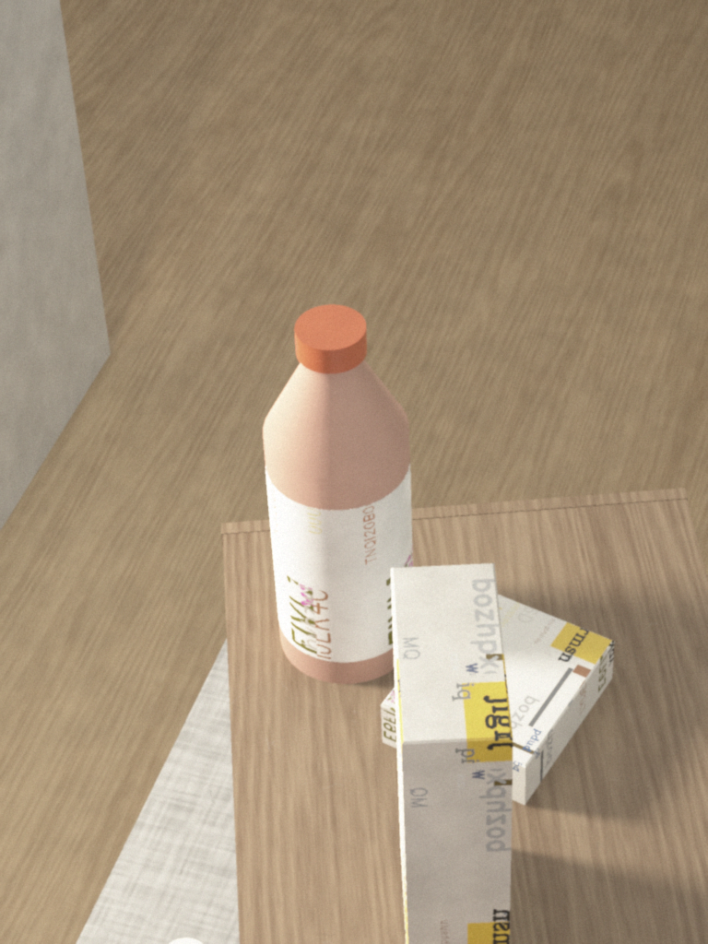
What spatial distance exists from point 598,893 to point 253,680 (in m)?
0.20

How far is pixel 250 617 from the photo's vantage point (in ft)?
3.51

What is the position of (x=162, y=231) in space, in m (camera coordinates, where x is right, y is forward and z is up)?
(-0.319, 3.715, 0.401)

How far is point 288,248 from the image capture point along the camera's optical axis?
3669 millimetres

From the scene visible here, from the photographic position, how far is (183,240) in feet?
12.13

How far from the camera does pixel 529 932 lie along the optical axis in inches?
36.67

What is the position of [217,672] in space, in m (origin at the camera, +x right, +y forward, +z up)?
(-0.107, 1.747, -0.157)

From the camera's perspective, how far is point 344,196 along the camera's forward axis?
376.9 centimetres

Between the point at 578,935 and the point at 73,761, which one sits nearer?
the point at 578,935

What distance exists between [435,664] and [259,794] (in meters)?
0.21

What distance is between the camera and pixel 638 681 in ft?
3.38

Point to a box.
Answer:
[453,754]

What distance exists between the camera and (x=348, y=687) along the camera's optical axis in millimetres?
1035

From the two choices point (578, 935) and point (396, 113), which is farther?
point (396, 113)

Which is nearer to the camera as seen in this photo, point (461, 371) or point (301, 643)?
point (301, 643)

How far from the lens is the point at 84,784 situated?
9.365ft

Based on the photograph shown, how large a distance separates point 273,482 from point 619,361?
8.205ft

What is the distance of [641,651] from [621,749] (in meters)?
0.06
